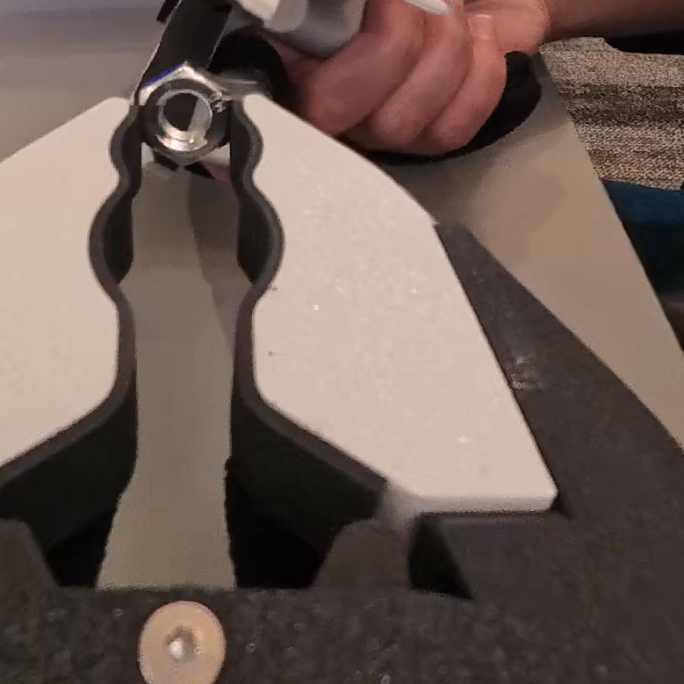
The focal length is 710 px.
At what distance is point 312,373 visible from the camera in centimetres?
7.8

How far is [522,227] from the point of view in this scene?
264 millimetres

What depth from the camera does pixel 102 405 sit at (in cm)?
7.1

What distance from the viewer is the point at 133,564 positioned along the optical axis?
187 mm

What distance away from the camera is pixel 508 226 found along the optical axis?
0.264m

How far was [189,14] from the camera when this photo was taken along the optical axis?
0.183m

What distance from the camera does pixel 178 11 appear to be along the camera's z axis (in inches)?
7.15

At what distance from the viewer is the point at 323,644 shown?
0.057 meters
